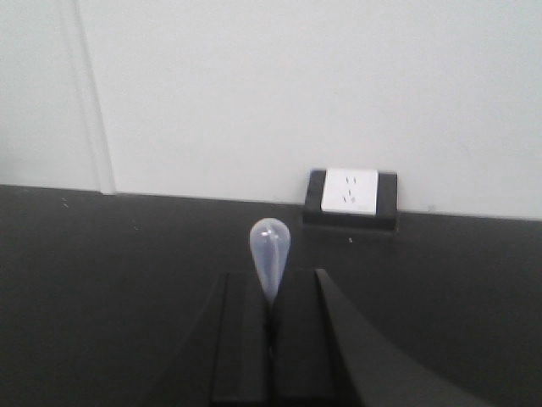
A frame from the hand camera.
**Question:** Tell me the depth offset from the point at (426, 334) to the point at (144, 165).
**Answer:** It's 41.6 centimeters farther away.

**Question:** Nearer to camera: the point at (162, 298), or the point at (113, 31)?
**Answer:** The point at (162, 298) is nearer.

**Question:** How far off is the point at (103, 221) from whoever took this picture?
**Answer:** Its depth is about 74.1 centimeters.

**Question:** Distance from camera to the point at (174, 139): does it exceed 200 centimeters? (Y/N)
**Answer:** N

